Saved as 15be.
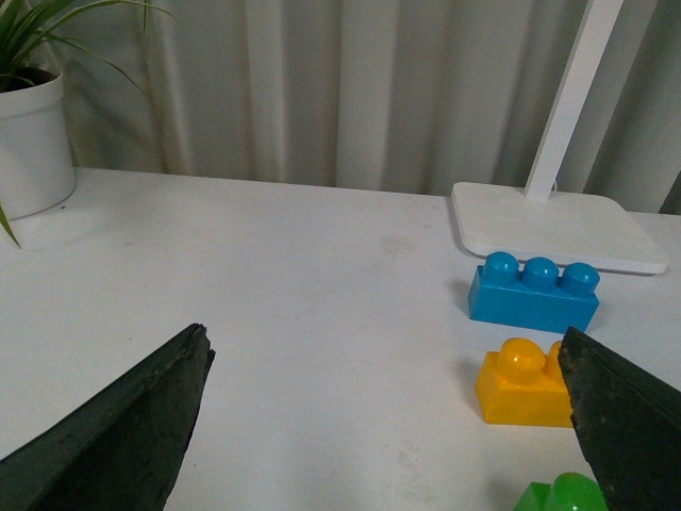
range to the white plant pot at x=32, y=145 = 0.45 m
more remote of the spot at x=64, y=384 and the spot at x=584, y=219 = the spot at x=584, y=219
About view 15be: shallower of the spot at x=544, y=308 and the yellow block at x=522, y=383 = the yellow block at x=522, y=383
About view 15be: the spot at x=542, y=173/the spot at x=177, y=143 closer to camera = the spot at x=542, y=173
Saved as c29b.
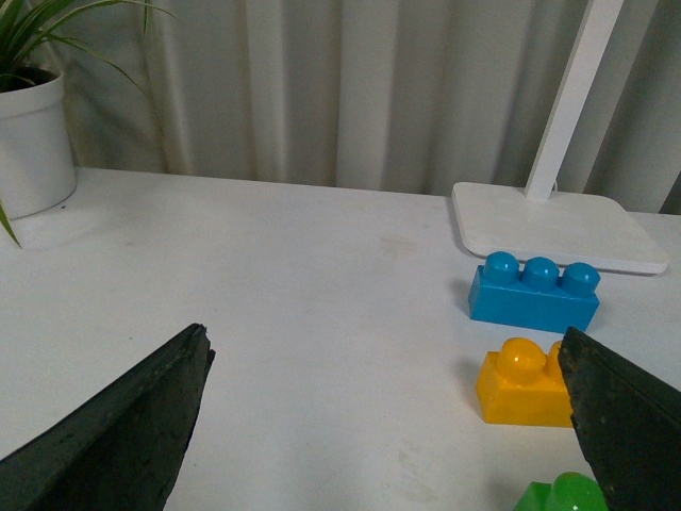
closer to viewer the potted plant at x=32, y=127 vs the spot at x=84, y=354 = the spot at x=84, y=354
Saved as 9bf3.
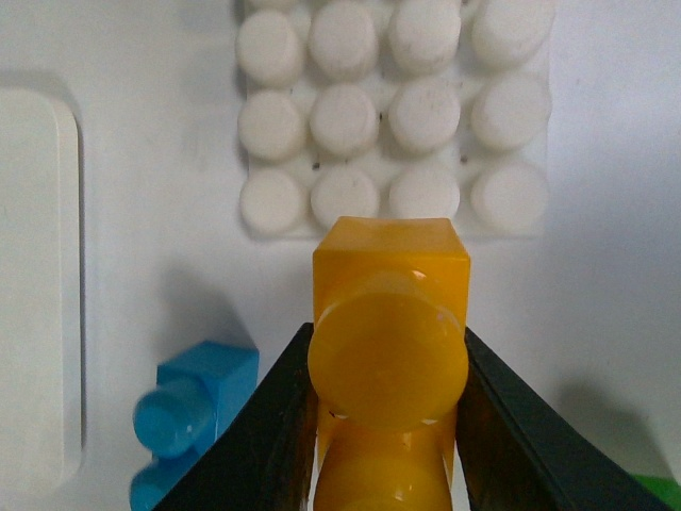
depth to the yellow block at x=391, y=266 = 0.08 m
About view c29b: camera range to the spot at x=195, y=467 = 0.25 m
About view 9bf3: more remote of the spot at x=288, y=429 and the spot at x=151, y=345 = the spot at x=151, y=345
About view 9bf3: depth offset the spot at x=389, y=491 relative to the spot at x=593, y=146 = -0.10 m
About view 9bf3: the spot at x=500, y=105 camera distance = 0.14 m
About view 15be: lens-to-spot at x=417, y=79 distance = 0.57 m
